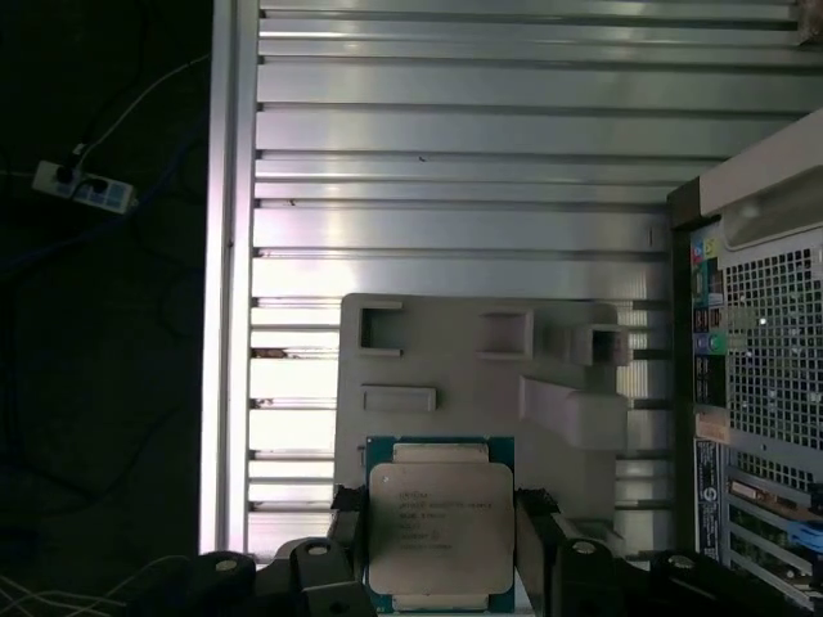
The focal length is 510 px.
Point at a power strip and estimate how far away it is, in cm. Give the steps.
Location: (116, 199)
Edge pixels: (36, 174), (135, 202)
Span in pixels = √((135 - 36)² + (202 - 174)²) = 103 px
Real span ≈ 24.0 cm
Depth = focal length · real span / span in pixels = 510 · 24.0 / 103 = 118.8 cm
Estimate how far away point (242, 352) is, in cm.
39.8
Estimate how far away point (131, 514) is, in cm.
118.2
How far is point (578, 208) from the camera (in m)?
0.41
